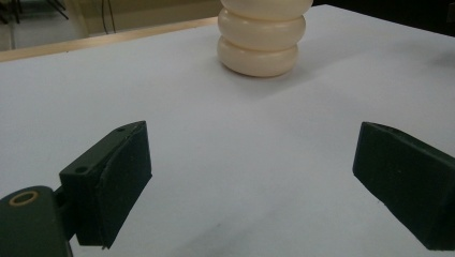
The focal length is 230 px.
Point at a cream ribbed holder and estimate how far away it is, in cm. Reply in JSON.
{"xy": [261, 24], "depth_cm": 24.2}
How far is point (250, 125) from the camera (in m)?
0.214
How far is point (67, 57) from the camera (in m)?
0.298
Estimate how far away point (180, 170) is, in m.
0.171
